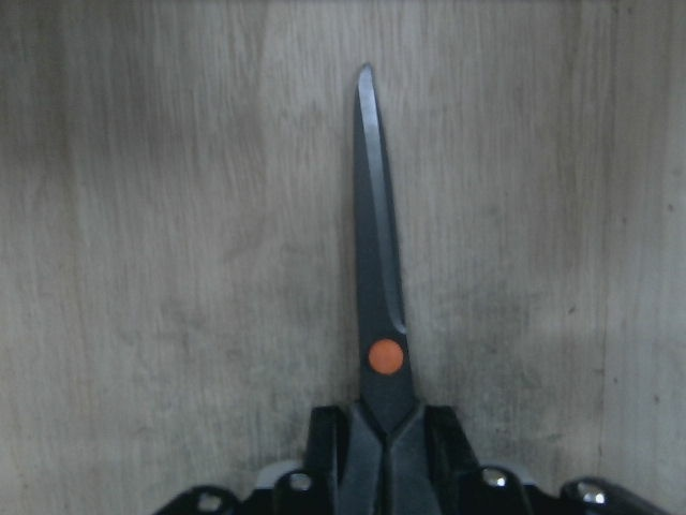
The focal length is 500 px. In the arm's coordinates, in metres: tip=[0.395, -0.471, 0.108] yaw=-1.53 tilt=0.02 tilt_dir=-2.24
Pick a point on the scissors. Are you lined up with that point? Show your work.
Scissors: at (393, 455)
Where the gripper would land: (382, 438)
Gap right in the image ≈ 0.002 m
Gap up in the image ≈ 0.004 m
Image right, in the arm's axes = (cos(yaw), sin(yaw)) = (cos(-1.53), sin(-1.53)) = (0.041, -0.999)
Image up, in the arm's axes = (-sin(yaw), cos(yaw)) = (0.999, 0.041)
Move = gap right × image right + gap up × image up = 0.002 × (0.041, -0.999) + 0.004 × (0.999, 0.041) = (0.004, -0.002) m
Target = tip + move = (0.395, -0.471) + (0.004, -0.002) = (0.399, -0.473) m
Length of the move = √(0.004² + (-0.002)²) = 0.004 m
Lined up (within 0.02 m)? 0.004 < 0.02, so yes
